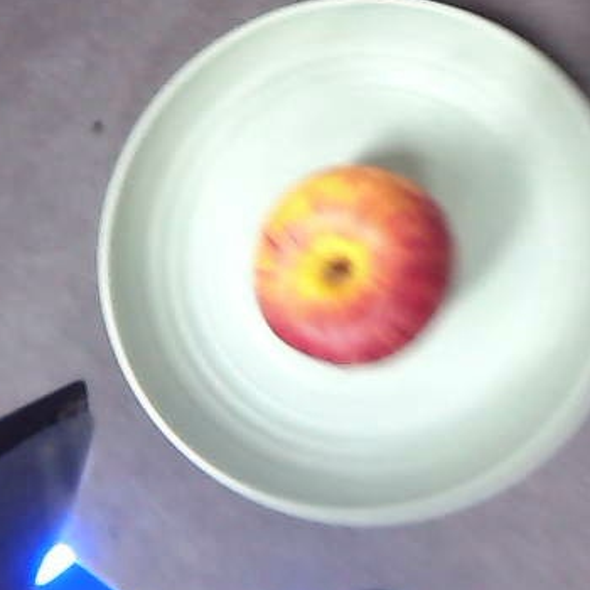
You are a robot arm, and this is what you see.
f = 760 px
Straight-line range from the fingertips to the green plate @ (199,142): 19.2 cm.
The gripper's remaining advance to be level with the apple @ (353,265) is 11.1 cm.
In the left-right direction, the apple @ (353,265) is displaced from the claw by 0.3 cm left.
